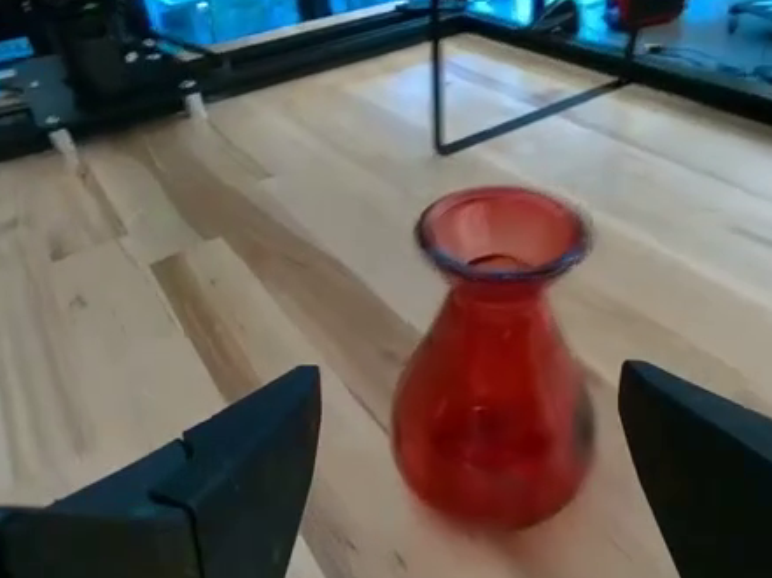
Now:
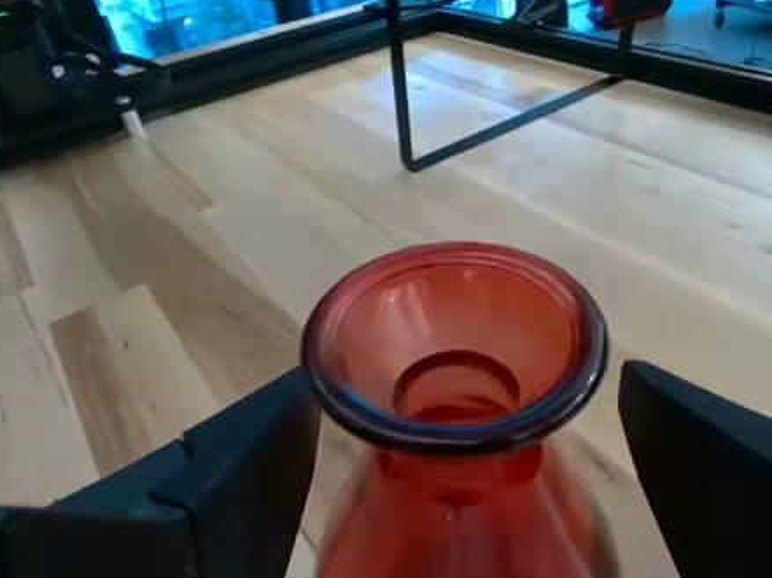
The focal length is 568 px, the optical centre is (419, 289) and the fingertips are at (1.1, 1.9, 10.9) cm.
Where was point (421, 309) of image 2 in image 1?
[480, 228]
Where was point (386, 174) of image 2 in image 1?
[418, 157]
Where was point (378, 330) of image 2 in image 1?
[456, 237]
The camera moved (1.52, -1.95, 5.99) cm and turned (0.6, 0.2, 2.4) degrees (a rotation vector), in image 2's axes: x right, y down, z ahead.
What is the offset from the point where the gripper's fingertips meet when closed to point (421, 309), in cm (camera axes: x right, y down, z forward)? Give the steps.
Match in image 1: (480, 228)
Lens distortion: small
Corrected for the turn = (480, 228) rotated by (-0.6, -0.2, -2.4) degrees = (475, 232)
Parallax in y = 232 - 309 = -77 px
Pixels from centre = 232 - 289 = -57 px
Depth = (focal length * move down - pixels from centre * move ahead) / parallax = (568 * (-1.95) - (-57) * 5.99) / (-77) = (-1107.6 - (-341.43)) / (-77) = -766.17 / (-77) = 10.0 cm
Right of the camera = (x - centre x) * depth / focal length = (421 - 419) * 10.0 / 568 = 0.0 cm
Down from the camera = (y - centre y) * depth / focal length = (309 - 289) * 10.0 / 568 = 0.4 cm
Offset = (right, down, depth) - fingertips = (0.0, 0.4, 10.0) - (1.1, 1.9, 10.9) = (-1.1, -1.5, -0.9) cm
If I closed now, would that point be between the fingertips? maybe
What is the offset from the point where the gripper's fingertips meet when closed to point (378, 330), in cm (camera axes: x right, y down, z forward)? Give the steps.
Match in image 1: (456, 237)
Lens distortion: small
Corrected for the turn = (456, 237) rotated by (-0.6, -0.2, -2.4) degrees = (452, 242)
Parallax in y = 242 - 330 = -88 px
Pixels from centre = 242 - 289 = -47 px
Depth = (focal length * move down - pixels from centre * move ahead) / parallax = (568 * (-1.95) - (-47) * 5.99) / (-88) = (-1107.6 - (-281.53)) / (-88) = -826.07 / (-88) = 9.4 cm
Right of the camera = (x - centre x) * depth / focal length = (378 - 419) * 9.4 / 568 = -0.7 cm
Down from the camera = (y - centre y) * depth / focal length = (330 - 289) * 9.4 / 568 = 0.7 cm
Offset = (right, down, depth) - fingertips = (-0.7, 0.7, 9.4) - (1.1, 1.9, 10.9) = (-1.8, -1.2, -1.5) cm
If I closed now, would that point be between the fingertips? maybe
